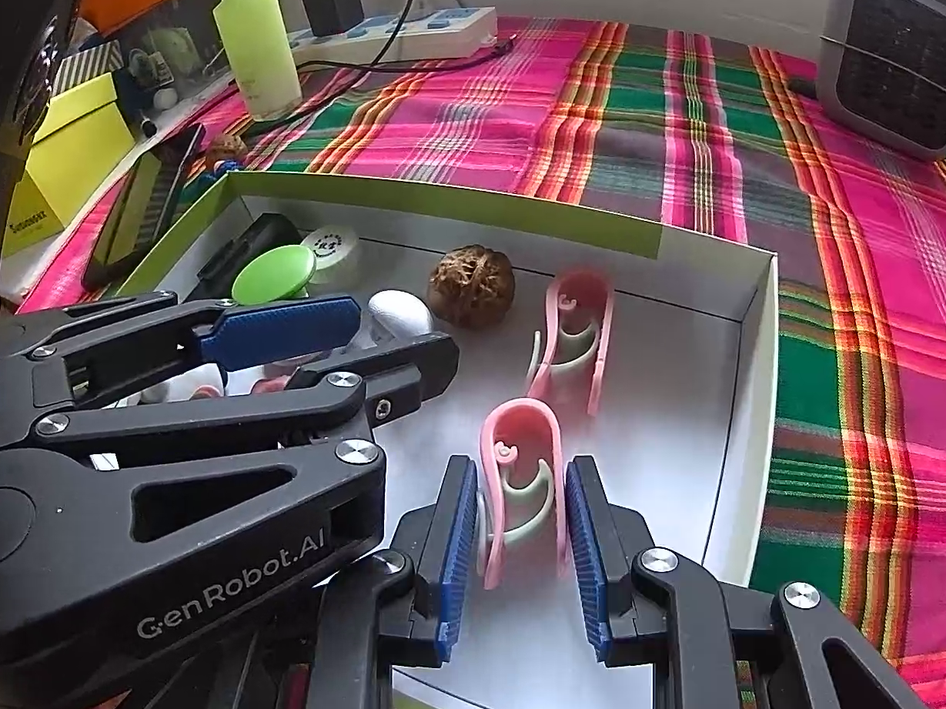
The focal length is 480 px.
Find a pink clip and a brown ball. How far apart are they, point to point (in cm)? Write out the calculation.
Pink clip: at (577, 299), depth ≈ 14.8 cm
Brown ball: at (470, 292), depth ≈ 14.7 cm
Offset across the image ≈ 3.4 cm
Depth offset = 14.8 - 14.7 = 0.1 cm
Straight-line distance = √(offset across the image² + depth offset²) = √(3.4² + 0.1²) = 3.4 cm
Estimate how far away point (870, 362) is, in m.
0.143
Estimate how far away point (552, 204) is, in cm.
14.9
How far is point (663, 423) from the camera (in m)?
0.139
